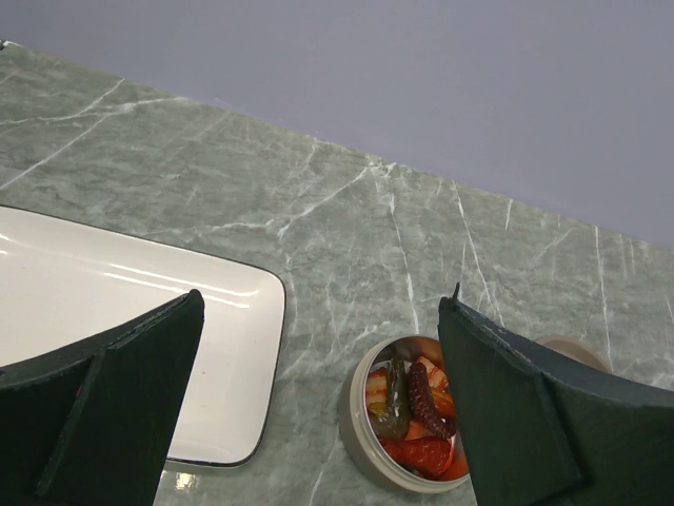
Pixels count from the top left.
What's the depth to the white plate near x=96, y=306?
About 30.5 centimetres.
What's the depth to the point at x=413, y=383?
About 32.7 centimetres.
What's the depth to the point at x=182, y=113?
About 46.0 centimetres.
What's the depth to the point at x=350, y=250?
About 43.2 centimetres.
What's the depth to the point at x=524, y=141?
About 50.3 centimetres.
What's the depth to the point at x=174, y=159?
About 42.1 centimetres.
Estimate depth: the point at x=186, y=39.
Roughly 43.0 centimetres from the viewpoint.
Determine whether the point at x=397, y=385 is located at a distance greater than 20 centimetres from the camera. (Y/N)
Y
